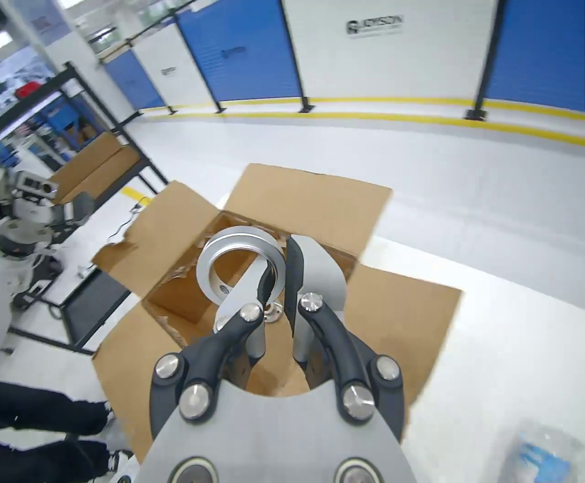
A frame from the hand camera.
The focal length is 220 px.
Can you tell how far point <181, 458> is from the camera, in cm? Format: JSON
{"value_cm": 4.7}
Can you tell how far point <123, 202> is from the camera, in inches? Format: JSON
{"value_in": 83.6}
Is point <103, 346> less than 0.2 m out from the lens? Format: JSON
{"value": false}
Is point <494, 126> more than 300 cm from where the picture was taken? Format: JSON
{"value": false}
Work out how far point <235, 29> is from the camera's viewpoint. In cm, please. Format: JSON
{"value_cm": 189.5}
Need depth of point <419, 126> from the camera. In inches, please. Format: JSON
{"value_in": 63.8}
